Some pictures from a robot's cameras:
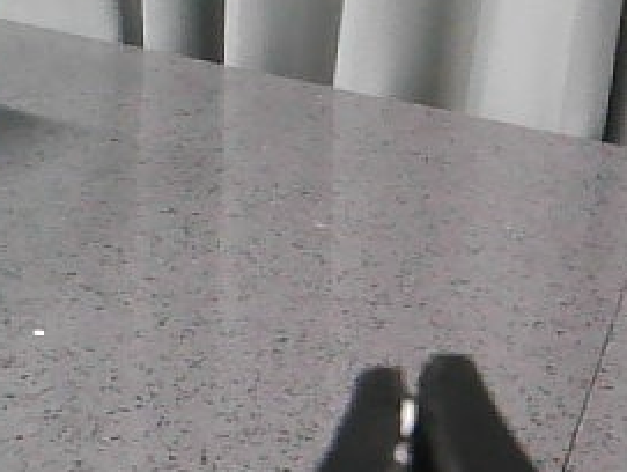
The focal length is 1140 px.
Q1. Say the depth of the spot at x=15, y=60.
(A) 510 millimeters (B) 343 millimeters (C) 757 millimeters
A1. (C) 757 millimeters

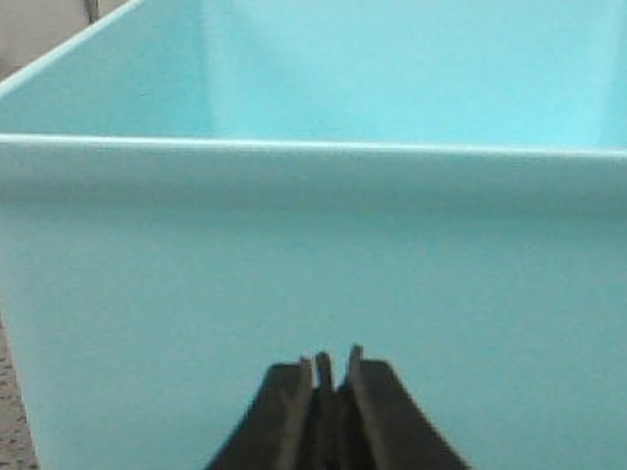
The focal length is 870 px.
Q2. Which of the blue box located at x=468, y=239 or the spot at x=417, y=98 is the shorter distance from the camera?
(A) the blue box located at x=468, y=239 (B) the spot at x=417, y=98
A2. (A) the blue box located at x=468, y=239

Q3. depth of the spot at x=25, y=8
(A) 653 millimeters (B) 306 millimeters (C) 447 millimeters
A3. (A) 653 millimeters

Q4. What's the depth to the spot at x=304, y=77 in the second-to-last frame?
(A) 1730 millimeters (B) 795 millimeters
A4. (B) 795 millimeters

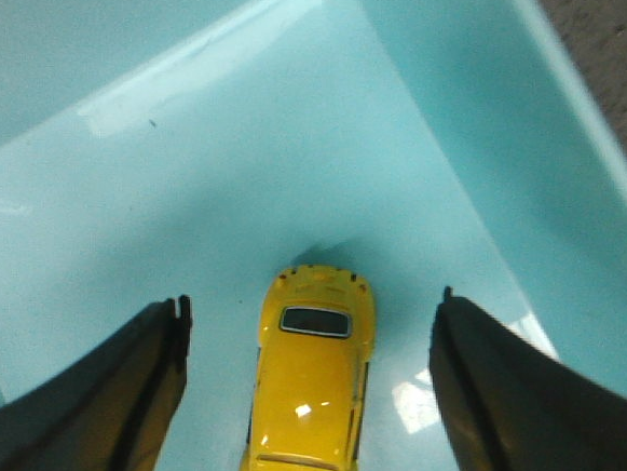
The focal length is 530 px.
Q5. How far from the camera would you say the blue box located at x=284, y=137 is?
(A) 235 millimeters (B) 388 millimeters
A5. (A) 235 millimeters

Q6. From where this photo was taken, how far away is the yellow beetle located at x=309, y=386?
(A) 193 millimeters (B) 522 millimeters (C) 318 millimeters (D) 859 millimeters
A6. (A) 193 millimeters

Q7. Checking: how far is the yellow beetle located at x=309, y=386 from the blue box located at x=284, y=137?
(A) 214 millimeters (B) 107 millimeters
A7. (B) 107 millimeters

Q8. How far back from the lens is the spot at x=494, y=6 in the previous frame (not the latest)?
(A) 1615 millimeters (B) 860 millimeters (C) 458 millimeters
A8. (C) 458 millimeters

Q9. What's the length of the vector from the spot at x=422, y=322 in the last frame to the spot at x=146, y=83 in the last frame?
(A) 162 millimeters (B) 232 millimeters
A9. (A) 162 millimeters

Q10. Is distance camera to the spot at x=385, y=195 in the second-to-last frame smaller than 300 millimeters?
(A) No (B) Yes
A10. (B) Yes

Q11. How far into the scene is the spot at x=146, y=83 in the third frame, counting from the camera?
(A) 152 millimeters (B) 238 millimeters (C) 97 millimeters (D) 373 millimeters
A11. (B) 238 millimeters

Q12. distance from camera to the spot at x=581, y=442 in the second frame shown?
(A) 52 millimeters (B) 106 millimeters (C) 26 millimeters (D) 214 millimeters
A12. (D) 214 millimeters

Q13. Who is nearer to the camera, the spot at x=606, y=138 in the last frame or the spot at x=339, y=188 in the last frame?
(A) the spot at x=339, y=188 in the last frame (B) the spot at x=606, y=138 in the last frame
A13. (B) the spot at x=606, y=138 in the last frame

